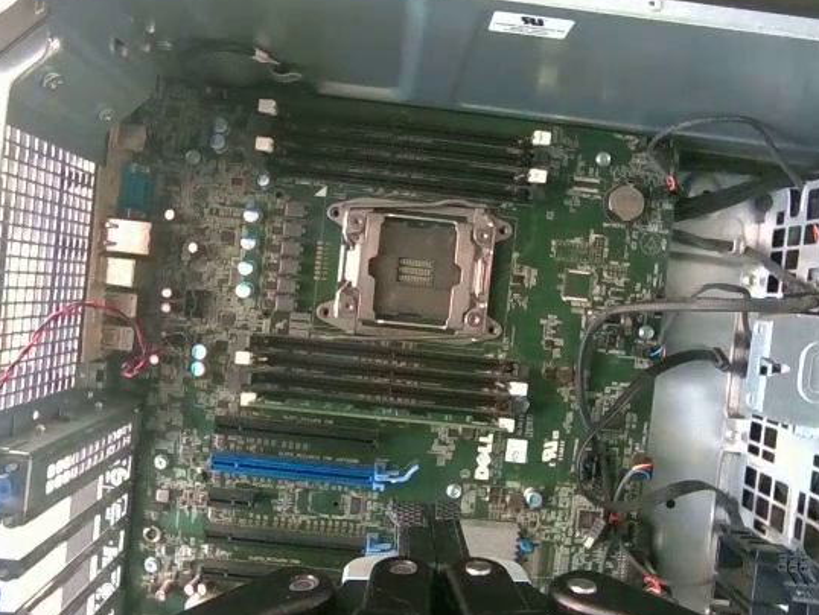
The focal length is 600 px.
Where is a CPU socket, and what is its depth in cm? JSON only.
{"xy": [417, 259], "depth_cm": 33.8}
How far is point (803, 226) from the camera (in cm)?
32.8
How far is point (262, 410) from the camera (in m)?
0.339
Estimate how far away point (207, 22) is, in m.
0.259
